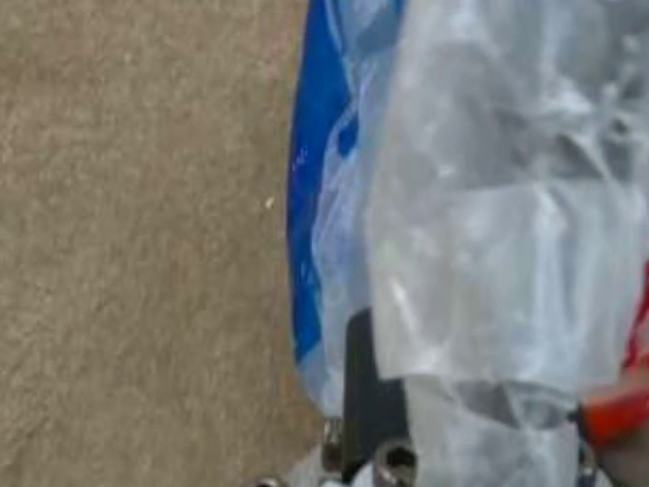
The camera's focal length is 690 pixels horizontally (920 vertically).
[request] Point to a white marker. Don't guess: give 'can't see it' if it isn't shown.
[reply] can't see it
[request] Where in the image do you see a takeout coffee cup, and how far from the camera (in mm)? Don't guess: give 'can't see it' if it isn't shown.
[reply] can't see it
[request] Find any bunched bag. Give the pixel, then the depth in mm. Don't guess: give 'can't see it' if it isn't shown.
[reply] (488, 350), 90 mm
